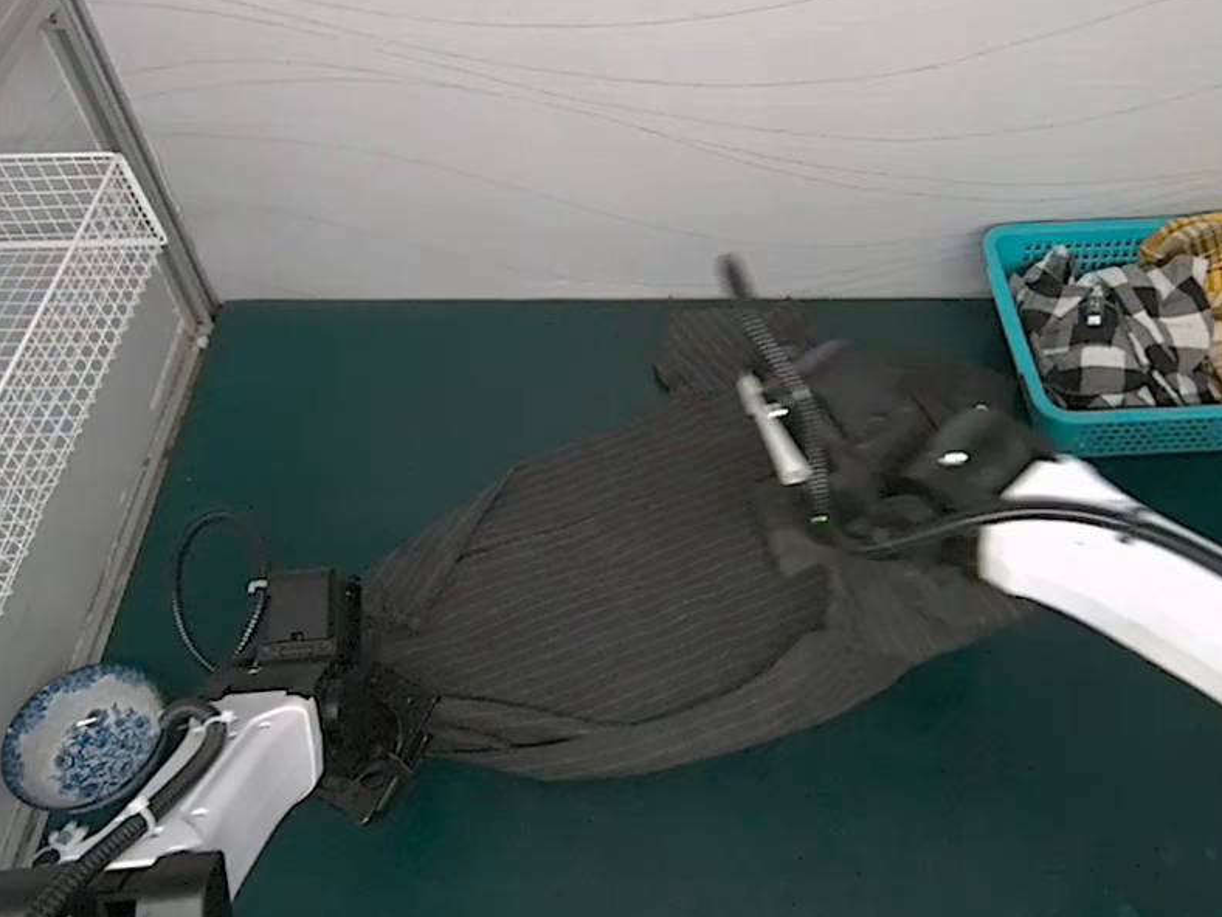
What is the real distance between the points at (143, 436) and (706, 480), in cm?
60.0
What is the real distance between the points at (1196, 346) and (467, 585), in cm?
72.1
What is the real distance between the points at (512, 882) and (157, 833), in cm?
43.3
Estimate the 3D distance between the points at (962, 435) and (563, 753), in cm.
46.0
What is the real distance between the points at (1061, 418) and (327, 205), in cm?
76.6
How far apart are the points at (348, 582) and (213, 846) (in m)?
0.295
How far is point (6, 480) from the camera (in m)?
0.646
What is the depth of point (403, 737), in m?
0.813
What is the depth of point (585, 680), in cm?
95.1
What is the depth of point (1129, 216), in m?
1.175
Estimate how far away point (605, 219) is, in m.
1.204
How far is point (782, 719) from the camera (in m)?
0.916
